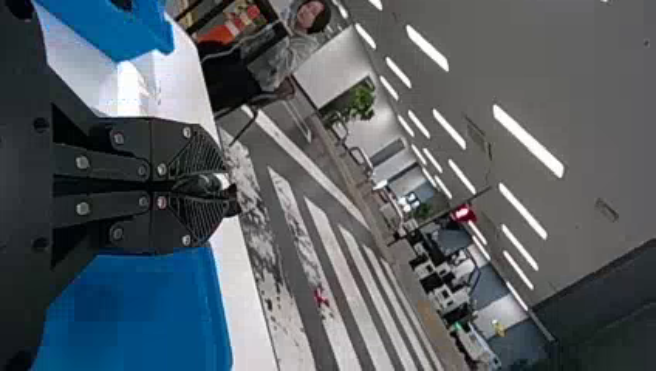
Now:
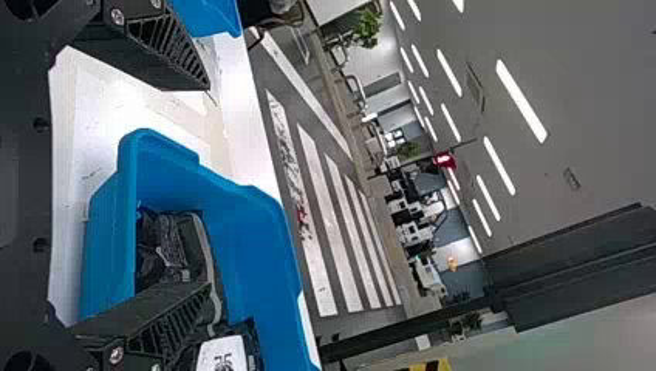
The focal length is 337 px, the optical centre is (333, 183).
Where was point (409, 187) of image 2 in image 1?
[433, 249]
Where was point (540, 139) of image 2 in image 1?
[559, 175]
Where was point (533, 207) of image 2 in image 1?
[571, 249]
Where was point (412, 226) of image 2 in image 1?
[445, 290]
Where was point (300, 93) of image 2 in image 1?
[307, 170]
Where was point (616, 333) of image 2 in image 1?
out of view
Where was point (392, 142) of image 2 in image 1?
[407, 207]
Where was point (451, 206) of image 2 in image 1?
[481, 263]
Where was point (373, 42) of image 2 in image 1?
[370, 114]
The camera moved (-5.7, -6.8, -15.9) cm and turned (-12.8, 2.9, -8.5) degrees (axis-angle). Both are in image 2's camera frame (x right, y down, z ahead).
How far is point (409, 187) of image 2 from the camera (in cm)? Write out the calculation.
In image 1: (433, 249)
Lens distortion: small
Corrected for the turn = (433, 249) rotated by (12.8, -2.9, 8.5) degrees = (408, 185)
Disparity in y = 185 - 187 = -2 px, too small to triangulate
Estimated depth ≈ 981.0 cm
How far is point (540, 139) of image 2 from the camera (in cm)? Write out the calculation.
In image 1: (559, 175)
Lens distortion: small
Corrected for the turn = (559, 175) rotated by (12.8, -2.9, 8.5) degrees = (543, 132)
Disparity in y = 132 - 139 = -7 px, too small to triangulate
Estimated depth ≈ 421.1 cm
